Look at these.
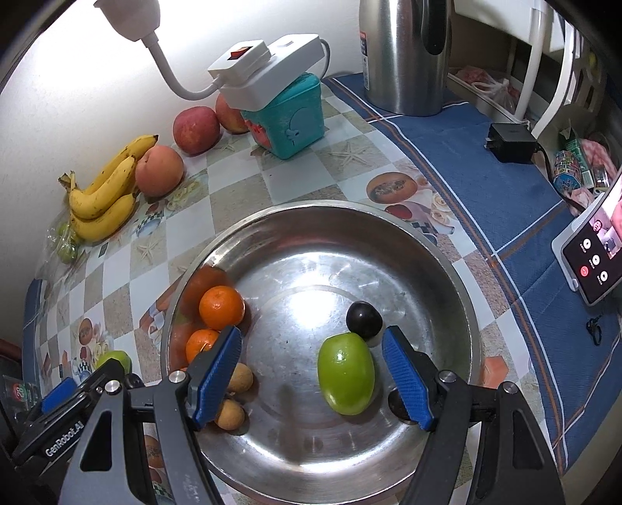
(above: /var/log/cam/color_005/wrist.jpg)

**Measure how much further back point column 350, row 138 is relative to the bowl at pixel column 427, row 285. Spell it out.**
Ten centimetres

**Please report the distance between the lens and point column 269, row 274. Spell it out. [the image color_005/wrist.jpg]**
Twenty centimetres

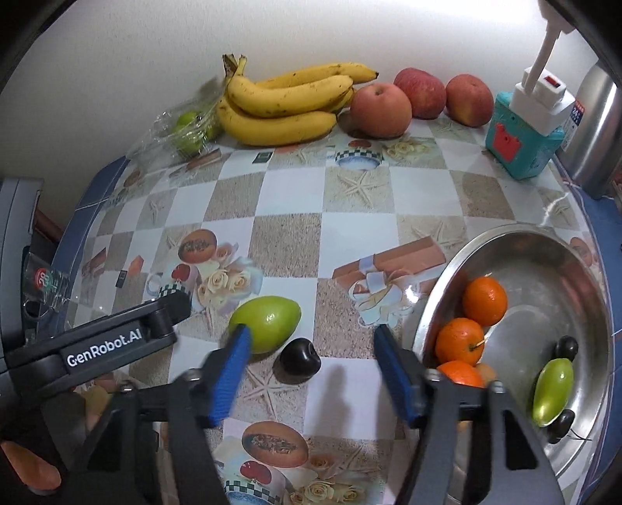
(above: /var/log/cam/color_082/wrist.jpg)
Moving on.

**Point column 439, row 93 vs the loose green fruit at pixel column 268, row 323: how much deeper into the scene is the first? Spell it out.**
Six centimetres

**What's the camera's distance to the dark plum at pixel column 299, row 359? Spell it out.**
Fifteen centimetres

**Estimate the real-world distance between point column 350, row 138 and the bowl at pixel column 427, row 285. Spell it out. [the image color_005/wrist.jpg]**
Twenty centimetres

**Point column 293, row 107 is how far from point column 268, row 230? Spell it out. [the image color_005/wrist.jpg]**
Thirteen centimetres

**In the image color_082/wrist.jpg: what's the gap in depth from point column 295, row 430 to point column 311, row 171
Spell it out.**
Nine centimetres

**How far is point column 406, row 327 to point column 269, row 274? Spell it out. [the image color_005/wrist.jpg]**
Twelve centimetres

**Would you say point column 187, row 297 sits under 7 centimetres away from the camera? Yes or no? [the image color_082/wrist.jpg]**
No

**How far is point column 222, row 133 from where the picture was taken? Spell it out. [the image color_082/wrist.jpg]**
Thirty-two centimetres

